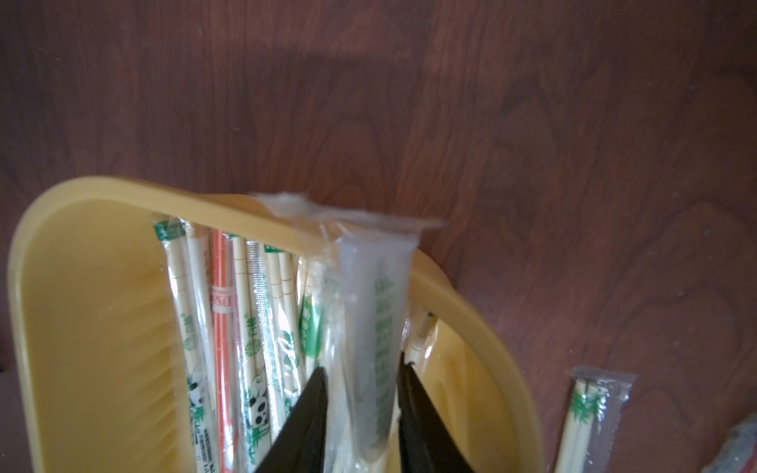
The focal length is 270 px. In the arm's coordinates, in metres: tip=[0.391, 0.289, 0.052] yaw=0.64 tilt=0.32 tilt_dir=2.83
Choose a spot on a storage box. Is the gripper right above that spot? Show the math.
Storage box: pixel (81, 192)
Where the gripper would land: (370, 385)
Error right in the image ≈ -0.077 m
Error up in the image ≈ 0.065 m
Image right, in the arm's axes = (cos(yaw), sin(yaw)) = (cos(0.64), sin(0.64)) = (0.802, 0.597)
Image up, in the arm's axes = (-sin(yaw), cos(yaw)) = (-0.597, 0.802)
Move = error right × image right + error up × image up = -0.077 × (0.802, 0.597) + 0.065 × (-0.597, 0.802) = (-0.101, 0.006) m
New position = tip + move = (0.391, 0.289) + (-0.101, 0.006) = (0.290, 0.295) m
Distance to move = √((-0.101)² + 0.006²) = 0.101 m
Lined up (within 0.02 m)? 0.101 ≥ 0.02, so no
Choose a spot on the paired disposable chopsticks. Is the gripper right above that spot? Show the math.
Paired disposable chopsticks: pixel (220, 311)
Where the gripper would land: (370, 385)
Error right in the image ≈ -0.072 m
Error up in the image ≈ 0.012 m
Image right, in the arm's axes = (cos(yaw), sin(yaw)) = (cos(0.64), sin(0.64)) = (0.802, 0.597)
Image up, in the arm's axes = (-sin(yaw), cos(yaw)) = (-0.597, 0.802)
Move = error right × image right + error up × image up = -0.072 × (0.802, 0.597) + 0.012 × (-0.597, 0.802) = (-0.065, -0.033) m
New position = tip + move = (0.391, 0.289) + (-0.065, -0.033) = (0.326, 0.256) m
Distance to move = √((-0.065)² + (-0.033)²) = 0.073 m
Lined up (within 0.02 m)? 0.073 ≥ 0.02, so no
